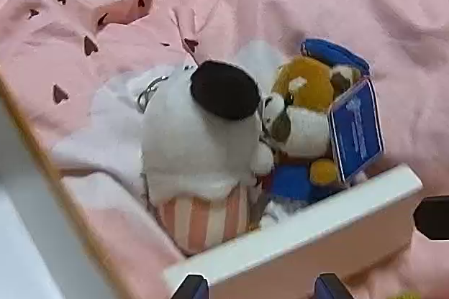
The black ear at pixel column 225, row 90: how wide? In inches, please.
1.5 in.

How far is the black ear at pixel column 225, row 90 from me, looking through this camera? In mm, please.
288 mm.

